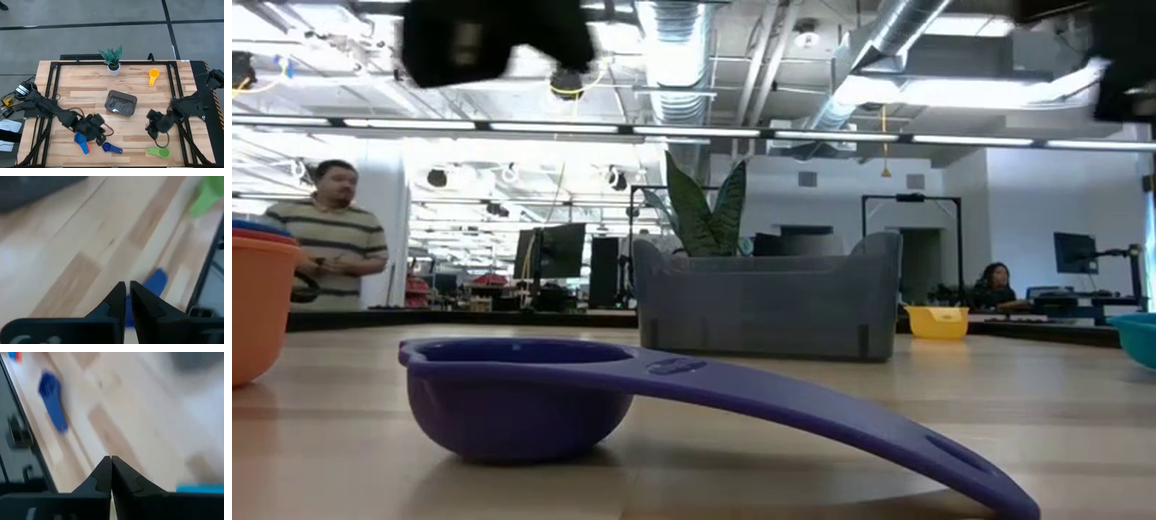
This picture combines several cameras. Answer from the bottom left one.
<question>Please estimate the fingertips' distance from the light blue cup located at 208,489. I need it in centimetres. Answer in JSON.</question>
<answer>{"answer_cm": 15}</answer>
